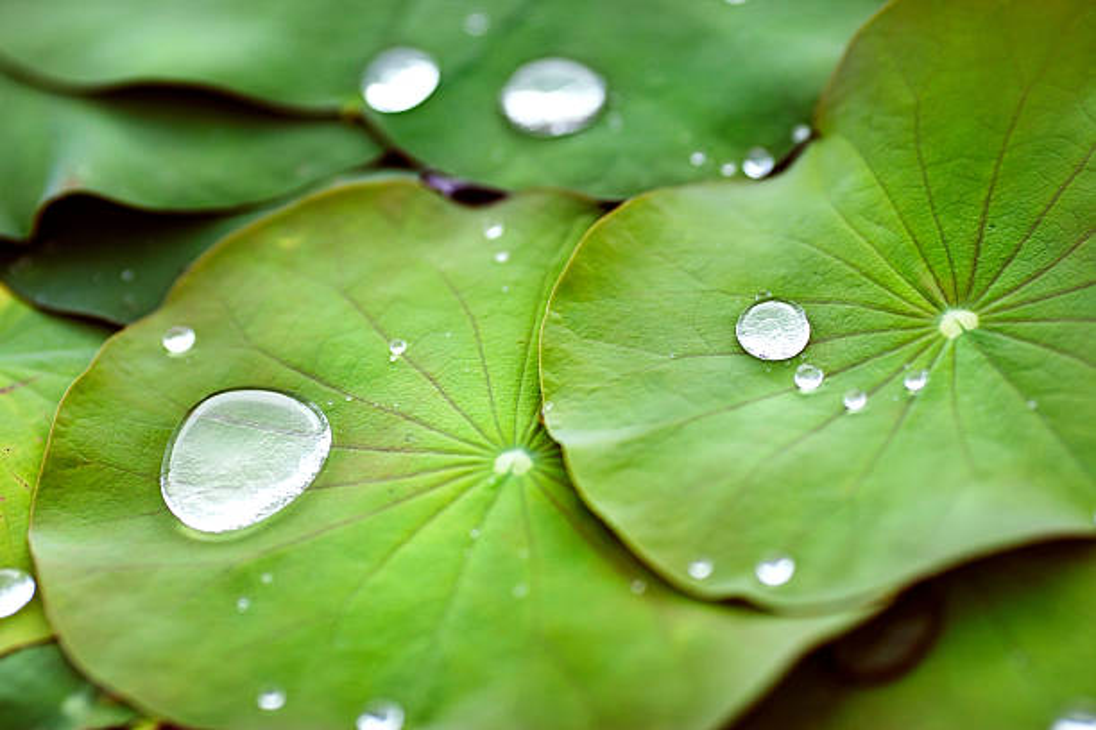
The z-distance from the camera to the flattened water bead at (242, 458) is 16.8 cm.
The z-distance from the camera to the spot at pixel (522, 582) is 15.6 cm.
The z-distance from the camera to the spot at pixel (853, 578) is 14.7 cm.
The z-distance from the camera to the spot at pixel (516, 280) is 18.3 cm.
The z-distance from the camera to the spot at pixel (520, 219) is 19.0 cm.
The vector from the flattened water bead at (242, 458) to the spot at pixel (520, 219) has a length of 5.1 cm.
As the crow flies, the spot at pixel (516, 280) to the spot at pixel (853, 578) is 6.2 cm.
